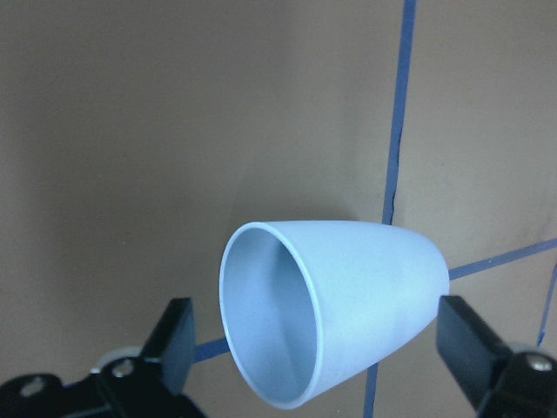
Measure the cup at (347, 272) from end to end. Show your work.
Physical size ≈ 11.4 cm
Endpoints: (227, 339), (418, 234)
Size in pixels = sqrt((418 - 227)^2 + (339 - 234)^2) = 218 px
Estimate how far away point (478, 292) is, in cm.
34.9
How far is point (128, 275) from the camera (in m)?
0.191
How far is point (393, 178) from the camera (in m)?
0.264
